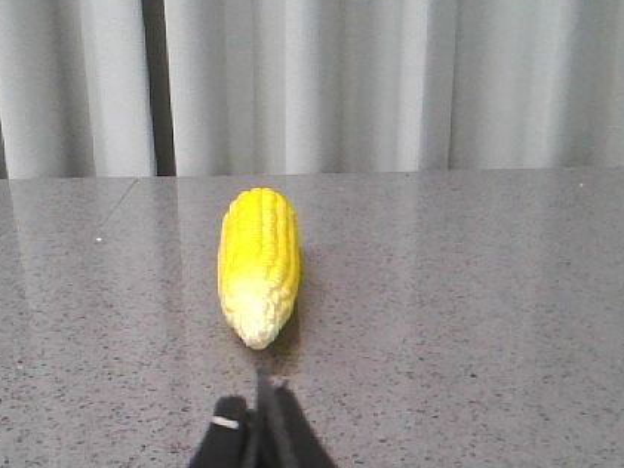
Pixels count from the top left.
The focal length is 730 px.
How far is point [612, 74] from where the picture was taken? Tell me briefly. That's 29.7 inches.
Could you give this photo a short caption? A bright yellow ear of corn rests on a speckled grey surface in front of pale vertical panels.
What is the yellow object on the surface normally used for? Corn is normally eaten as food, though a toy version would be used for pretend play.
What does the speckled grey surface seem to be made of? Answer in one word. Stone
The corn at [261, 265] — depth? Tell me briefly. The depth is 15.0 inches.
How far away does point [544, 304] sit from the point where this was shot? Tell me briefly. Point [544, 304] sits about 17.1 inches away.
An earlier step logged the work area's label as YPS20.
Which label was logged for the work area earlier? The work area's label was logged as YPS20.
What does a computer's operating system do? It manages the computer's hardware and lets other programs run and share its resources.
